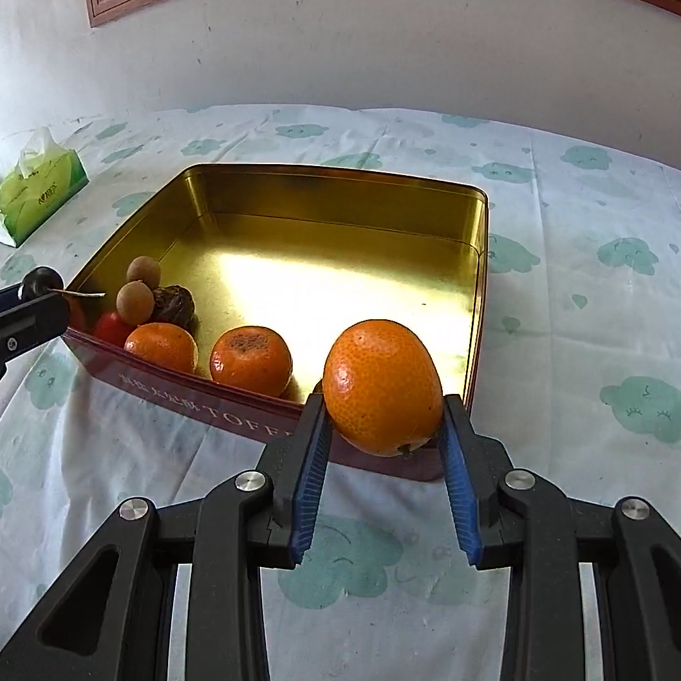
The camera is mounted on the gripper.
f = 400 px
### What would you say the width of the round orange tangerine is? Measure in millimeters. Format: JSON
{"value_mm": 32}

